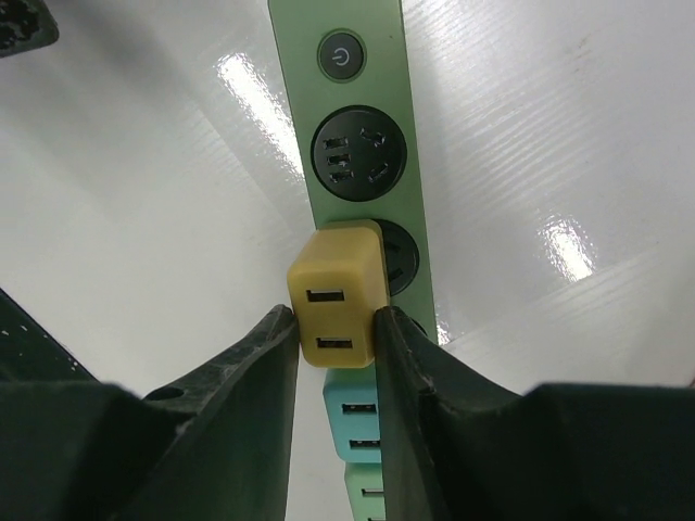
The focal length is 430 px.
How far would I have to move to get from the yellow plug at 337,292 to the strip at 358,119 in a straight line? Around 6.4 centimeters.
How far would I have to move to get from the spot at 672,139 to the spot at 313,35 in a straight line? Around 15.1 centimeters.
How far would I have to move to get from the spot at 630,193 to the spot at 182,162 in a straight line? Around 20.2 centimeters.
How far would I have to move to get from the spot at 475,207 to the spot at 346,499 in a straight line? Around 22.4 centimeters.
